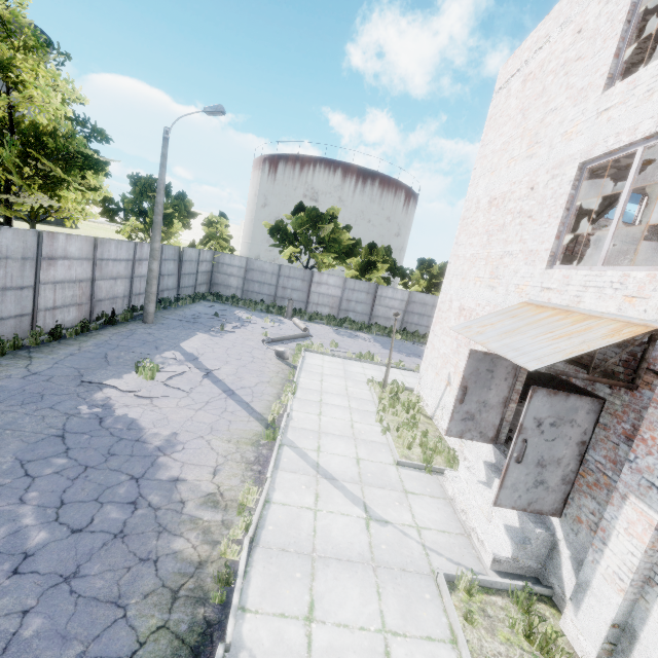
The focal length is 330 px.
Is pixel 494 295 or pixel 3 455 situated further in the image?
pixel 494 295

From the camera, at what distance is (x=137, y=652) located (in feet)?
12.0

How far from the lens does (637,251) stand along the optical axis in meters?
12.7

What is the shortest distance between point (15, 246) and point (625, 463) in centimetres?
1553

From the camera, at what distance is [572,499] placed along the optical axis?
5422 millimetres

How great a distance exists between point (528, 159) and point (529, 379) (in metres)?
8.85

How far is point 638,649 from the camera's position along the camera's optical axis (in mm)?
4070

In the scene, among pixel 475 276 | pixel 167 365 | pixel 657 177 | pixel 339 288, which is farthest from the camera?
pixel 339 288

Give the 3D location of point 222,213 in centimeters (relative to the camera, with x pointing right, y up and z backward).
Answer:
(-934, 1015, -2888)

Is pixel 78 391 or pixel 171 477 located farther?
pixel 78 391

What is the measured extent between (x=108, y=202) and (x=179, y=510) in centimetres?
2514

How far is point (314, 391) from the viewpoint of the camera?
1203cm

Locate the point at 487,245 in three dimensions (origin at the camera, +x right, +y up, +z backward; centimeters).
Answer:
(486, 256, -1006)

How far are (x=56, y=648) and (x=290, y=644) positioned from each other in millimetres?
2557

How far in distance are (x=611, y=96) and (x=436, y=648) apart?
31.9 feet

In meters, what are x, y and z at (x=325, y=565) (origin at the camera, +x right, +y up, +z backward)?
(-0.06, -3.73, -5.17)

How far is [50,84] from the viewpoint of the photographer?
12.6 metres

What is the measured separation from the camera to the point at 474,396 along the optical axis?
761cm

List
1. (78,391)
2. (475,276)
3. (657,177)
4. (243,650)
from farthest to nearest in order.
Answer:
(475,276)
(78,391)
(657,177)
(243,650)

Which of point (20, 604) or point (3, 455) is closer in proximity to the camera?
point (20, 604)

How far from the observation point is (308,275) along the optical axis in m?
28.7

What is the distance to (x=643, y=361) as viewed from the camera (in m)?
4.63

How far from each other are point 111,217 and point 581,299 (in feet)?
88.9
